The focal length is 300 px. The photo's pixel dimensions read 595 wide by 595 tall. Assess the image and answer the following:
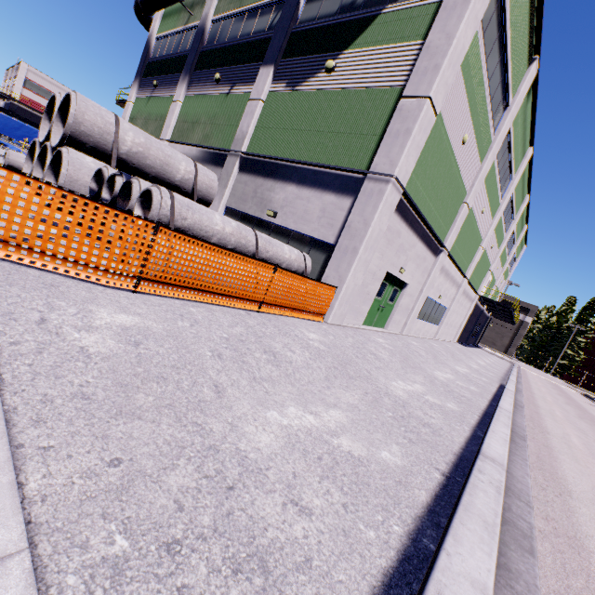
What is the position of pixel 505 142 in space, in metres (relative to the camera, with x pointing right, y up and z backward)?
(11.90, 8.86, -17.03)

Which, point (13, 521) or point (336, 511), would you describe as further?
point (336, 511)

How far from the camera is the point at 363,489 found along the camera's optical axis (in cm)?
315

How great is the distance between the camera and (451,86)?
10.0 meters

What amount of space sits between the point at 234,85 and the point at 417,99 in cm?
1067

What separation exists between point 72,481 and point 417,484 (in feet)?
11.8

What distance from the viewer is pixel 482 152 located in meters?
14.5

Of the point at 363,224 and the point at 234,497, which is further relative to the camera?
the point at 363,224

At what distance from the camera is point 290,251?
9.43m

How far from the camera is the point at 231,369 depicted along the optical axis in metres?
4.20

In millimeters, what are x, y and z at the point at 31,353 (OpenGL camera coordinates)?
(-2574, -544, -2875)

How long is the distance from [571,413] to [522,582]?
17625mm

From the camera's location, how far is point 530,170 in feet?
77.0

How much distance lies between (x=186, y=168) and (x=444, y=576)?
1372 centimetres

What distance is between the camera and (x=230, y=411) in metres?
3.46

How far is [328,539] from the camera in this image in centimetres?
239

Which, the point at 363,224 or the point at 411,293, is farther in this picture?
the point at 411,293

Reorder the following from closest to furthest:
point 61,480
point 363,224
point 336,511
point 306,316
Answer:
1. point 61,480
2. point 336,511
3. point 306,316
4. point 363,224

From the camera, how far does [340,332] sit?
955 centimetres

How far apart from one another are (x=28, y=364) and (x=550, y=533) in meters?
5.89

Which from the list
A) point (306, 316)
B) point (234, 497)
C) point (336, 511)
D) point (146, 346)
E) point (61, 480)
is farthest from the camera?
point (306, 316)

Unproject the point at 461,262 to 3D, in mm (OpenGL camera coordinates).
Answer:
(11031, 2344, -20000)

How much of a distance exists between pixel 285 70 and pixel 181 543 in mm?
16345
